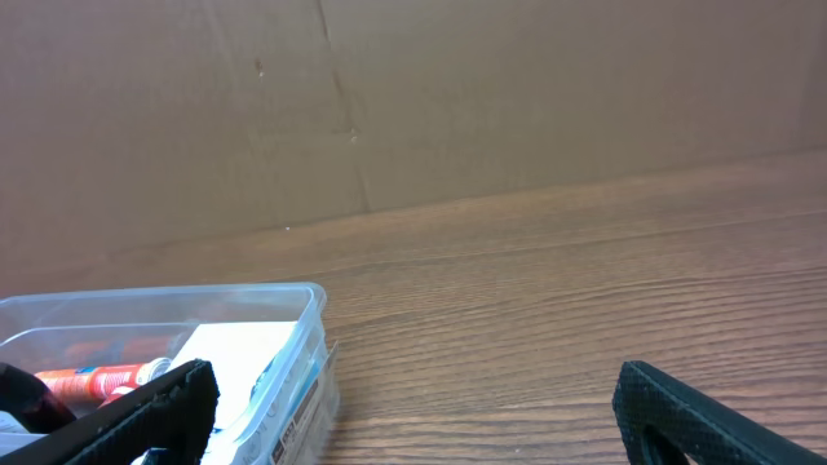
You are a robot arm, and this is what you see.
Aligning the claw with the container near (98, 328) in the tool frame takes 0.24m to the left and 0.13m down.
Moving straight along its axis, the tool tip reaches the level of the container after 0.18m.
